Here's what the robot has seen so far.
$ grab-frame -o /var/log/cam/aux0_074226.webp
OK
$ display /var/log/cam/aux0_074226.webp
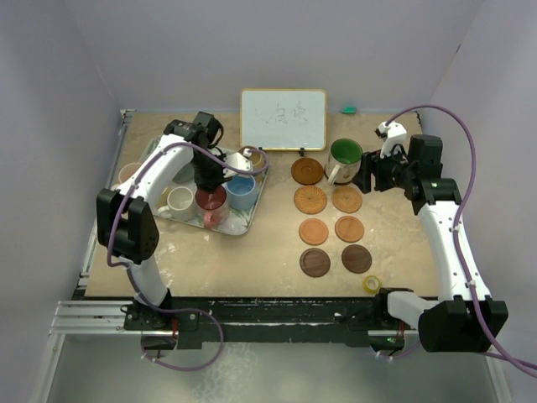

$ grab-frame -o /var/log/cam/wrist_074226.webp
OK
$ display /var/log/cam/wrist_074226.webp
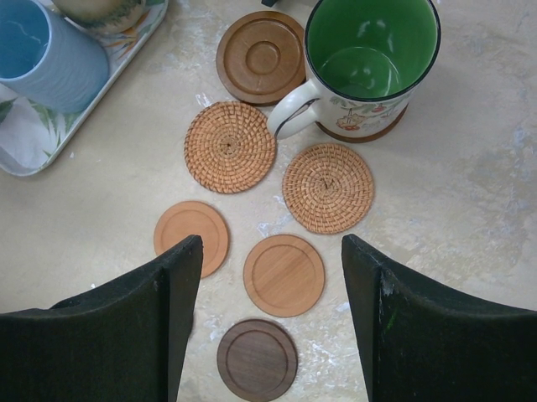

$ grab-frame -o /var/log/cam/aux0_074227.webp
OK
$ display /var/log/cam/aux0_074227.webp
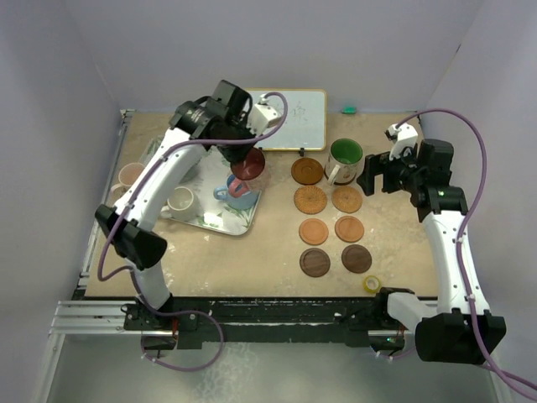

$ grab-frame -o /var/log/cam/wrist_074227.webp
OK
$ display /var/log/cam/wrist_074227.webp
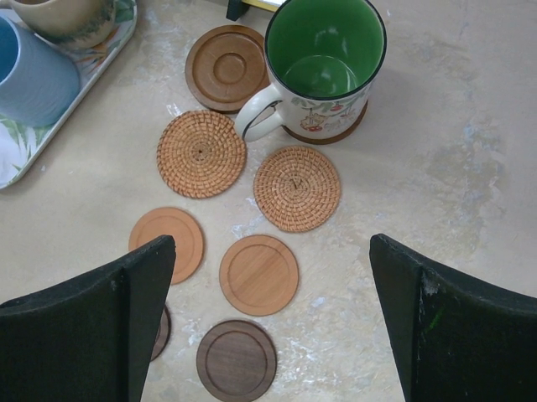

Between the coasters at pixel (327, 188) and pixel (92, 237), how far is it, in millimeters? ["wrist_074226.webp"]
290
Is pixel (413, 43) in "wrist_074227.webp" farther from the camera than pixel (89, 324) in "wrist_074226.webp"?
yes
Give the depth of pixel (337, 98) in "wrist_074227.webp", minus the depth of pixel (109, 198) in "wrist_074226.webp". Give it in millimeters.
-137
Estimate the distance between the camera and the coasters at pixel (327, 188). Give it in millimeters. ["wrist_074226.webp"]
361
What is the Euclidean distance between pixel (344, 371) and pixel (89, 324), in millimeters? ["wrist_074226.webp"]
351
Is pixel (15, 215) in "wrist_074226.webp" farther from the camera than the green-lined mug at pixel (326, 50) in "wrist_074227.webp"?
yes
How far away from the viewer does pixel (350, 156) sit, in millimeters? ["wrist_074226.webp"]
359
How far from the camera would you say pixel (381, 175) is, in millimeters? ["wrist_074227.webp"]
376
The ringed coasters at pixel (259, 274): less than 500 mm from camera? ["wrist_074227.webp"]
yes
